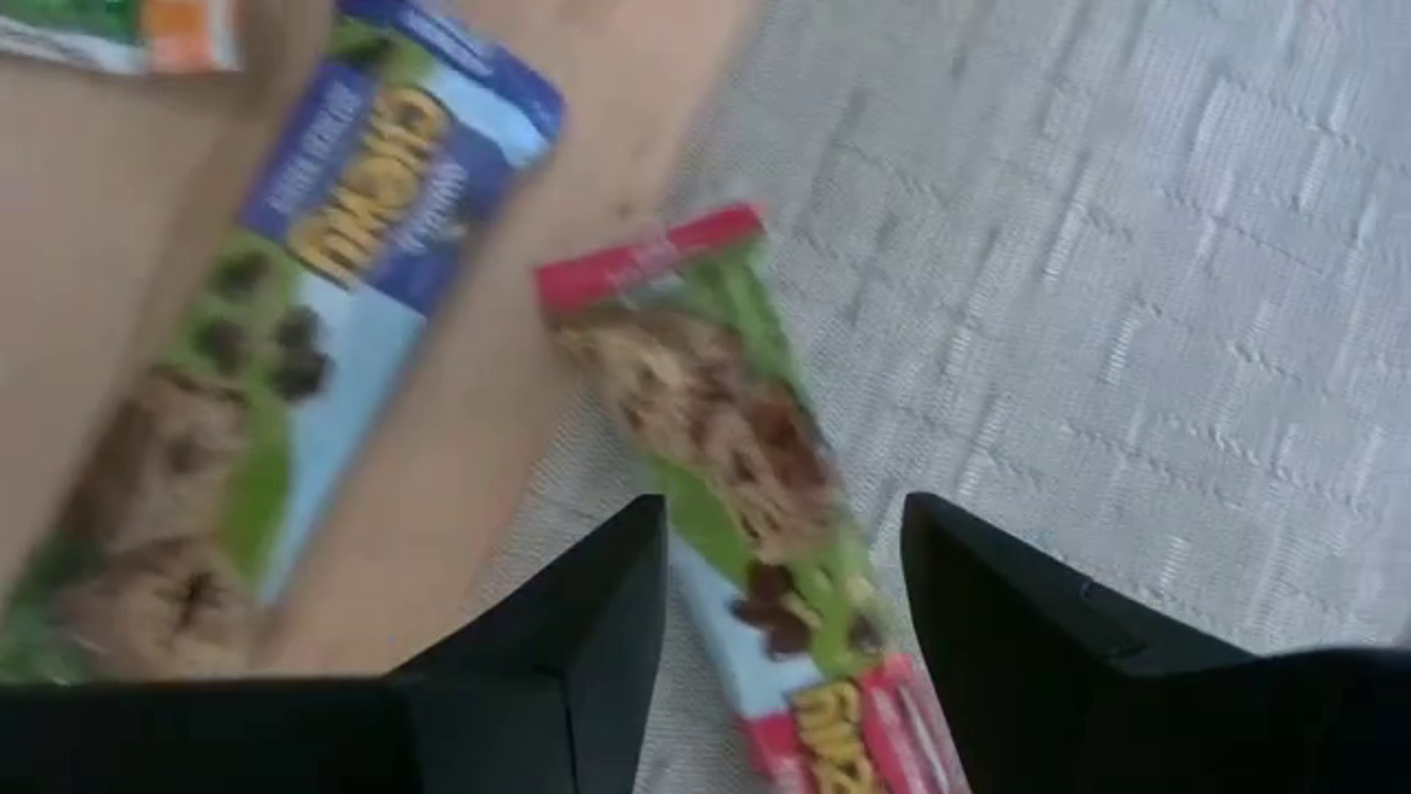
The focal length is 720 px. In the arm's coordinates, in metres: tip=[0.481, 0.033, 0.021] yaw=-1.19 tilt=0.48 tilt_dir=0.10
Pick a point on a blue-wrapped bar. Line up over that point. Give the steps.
Blue-wrapped bar: at (267, 376)
Where the gripper would land: (773, 518)
Error right in the image ≈ -0.078 m
Error up in the image ≈ 0.021 m
Image right, in the arm's axes = (cos(yaw), sin(yaw)) = (cos(-1.19), sin(-1.19)) = (0.372, -0.928)
Image up, in the arm's axes = (-sin(yaw), cos(yaw)) = (0.928, 0.372)
Move = error right × image right + error up × image up = -0.078 × (0.372, -0.928) + 0.021 × (0.928, 0.372) = (-0.010, 0.080) m
New position = tip + move = (0.481, 0.033) + (-0.010, 0.080) = (0.471, 0.113) m
Distance to move = √((-0.010)² + 0.080²) = 0.081 m
Lined up before the move (within 0.02 m)? 0.081 ≥ 0.02, so no
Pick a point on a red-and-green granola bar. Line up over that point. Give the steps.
Red-and-green granola bar: at (739, 486)
Where the gripper would land: (773, 518)
Error right in the image ≈ -0.006 m
Error up in the image ≈ 0.004 m
Image right, in the arm's axes = (cos(yaw), sin(yaw)) = (cos(-1.19), sin(-1.19)) = (0.372, -0.928)
Image up, in the arm's axes = (-sin(yaw), cos(yaw)) = (0.928, 0.372)
Move = error right × image right + error up × image up = -0.006 × (0.372, -0.928) + 0.004 × (0.928, 0.372) = (0.001, 0.007) m
New position = tip + move = (0.481, 0.033) + (0.001, 0.007) = (0.482, 0.040) m
Distance to move = √(0.001² + 0.007²) = 0.007 m
Lined up before the move (within 0.02 m)? 0.007 < 0.02, so yes
